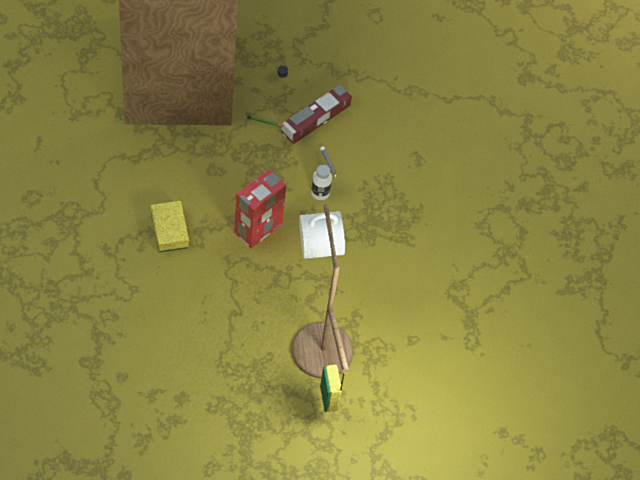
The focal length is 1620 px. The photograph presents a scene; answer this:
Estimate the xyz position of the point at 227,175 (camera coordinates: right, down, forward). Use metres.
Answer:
(-0.214, -0.150, 3.763)

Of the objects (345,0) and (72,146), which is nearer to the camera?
(72,146)

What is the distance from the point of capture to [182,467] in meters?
3.381

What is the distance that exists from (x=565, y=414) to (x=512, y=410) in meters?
0.116

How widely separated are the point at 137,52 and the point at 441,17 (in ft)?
2.824

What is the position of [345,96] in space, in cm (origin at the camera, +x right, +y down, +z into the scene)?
(6.1, -34.1, 385.6)

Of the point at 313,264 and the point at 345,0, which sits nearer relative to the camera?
the point at 313,264

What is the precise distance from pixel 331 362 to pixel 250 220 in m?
0.360

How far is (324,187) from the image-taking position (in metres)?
3.702

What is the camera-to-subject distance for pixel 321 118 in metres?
3.827

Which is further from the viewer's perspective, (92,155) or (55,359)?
(92,155)

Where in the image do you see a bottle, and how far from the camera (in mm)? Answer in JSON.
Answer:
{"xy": [321, 183], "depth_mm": 3690}

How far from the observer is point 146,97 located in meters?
3.727

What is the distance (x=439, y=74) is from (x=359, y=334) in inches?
29.62

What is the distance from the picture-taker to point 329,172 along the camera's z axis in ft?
12.065

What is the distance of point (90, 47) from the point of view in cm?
392.4

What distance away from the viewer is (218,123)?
3828mm

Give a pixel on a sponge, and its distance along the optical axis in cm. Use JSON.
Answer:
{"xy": [330, 388], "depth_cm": 331.3}

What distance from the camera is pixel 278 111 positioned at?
3868mm
